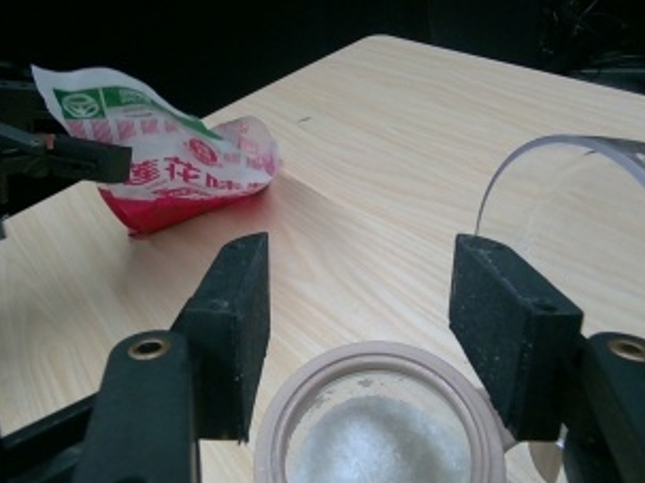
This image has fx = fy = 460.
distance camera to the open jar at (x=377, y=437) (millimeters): 174
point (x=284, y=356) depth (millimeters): 289
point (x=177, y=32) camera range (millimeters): 1013
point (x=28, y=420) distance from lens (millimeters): 285
